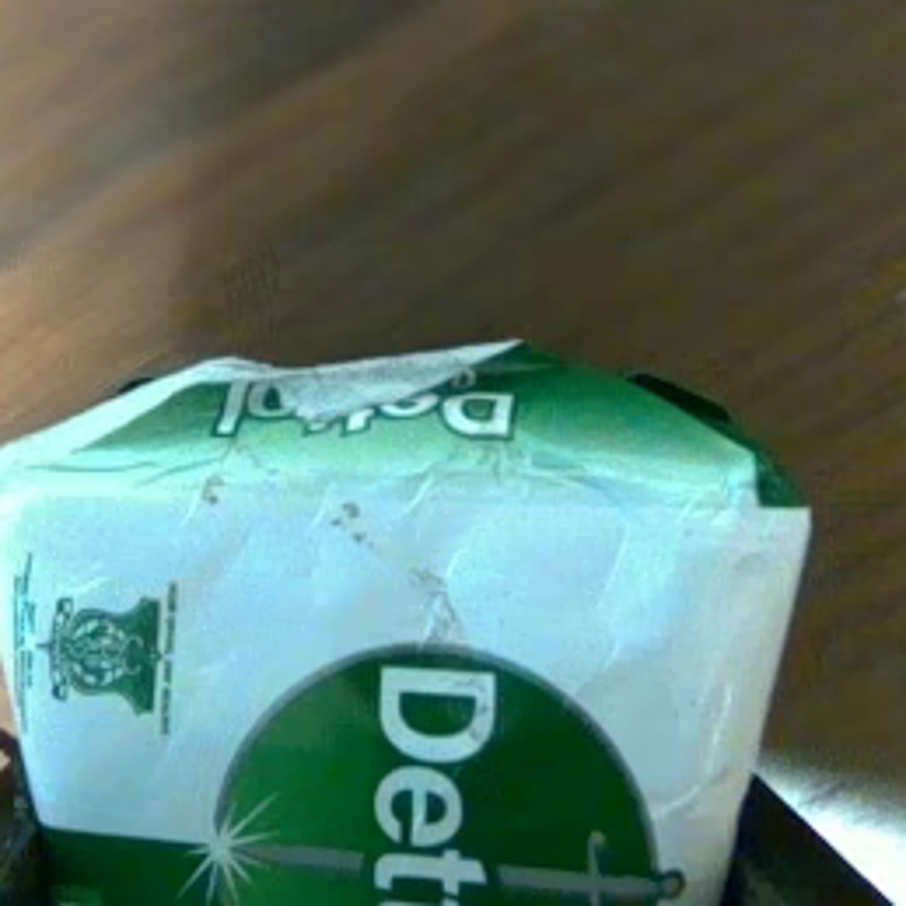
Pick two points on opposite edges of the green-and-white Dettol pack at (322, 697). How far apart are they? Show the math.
Actual size: about 4.9 cm
Edge pixels: (15, 697), (767, 697)
Size in the image = 767 - 15 = 752 px
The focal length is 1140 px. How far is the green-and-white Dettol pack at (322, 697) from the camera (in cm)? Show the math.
Distance from the camera = focal length * actual size / size in the image = 1140 * 4.9 / 752 = 7.4 cm
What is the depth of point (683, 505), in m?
0.066
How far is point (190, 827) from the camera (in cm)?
7.3
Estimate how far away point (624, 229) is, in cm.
10.0
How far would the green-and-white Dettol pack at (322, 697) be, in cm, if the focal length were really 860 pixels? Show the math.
Distance from the camera = focal length * actual size / size in the image = 860 * 4.9 / 752 = 5.6 cm
